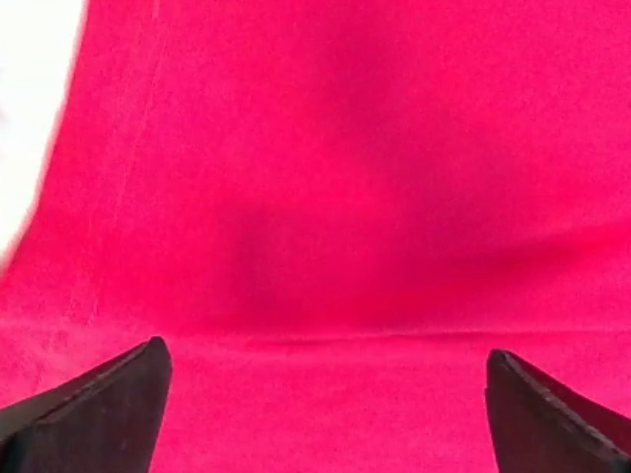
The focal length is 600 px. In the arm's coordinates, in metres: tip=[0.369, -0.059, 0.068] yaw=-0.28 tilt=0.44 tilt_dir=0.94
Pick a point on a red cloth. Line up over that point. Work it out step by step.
Red cloth: at (367, 154)
Going straight down, the gripper lands at: (307, 273)
Gap right in the image ≈ 0.018 m
Gap up in the image ≈ 0.038 m
Image right, in the arm's axes = (cos(yaw), sin(yaw)) = (cos(-0.28), sin(-0.28)) = (0.961, -0.276)
Image up, in the arm's axes = (-sin(yaw), cos(yaw)) = (0.276, 0.961)
Move = gap right × image right + gap up × image up = 0.018 × (0.961, -0.276) + 0.038 × (0.276, 0.961) = (0.028, 0.032) m
Goal = tip + move = (0.369, -0.059) + (0.028, 0.032) = (0.397, -0.027) m
Length of the move = √(0.028² + 0.032²) = 0.043 m
Lined up before the move (within 0.02 m)? 0.043 ≥ 0.02, so no
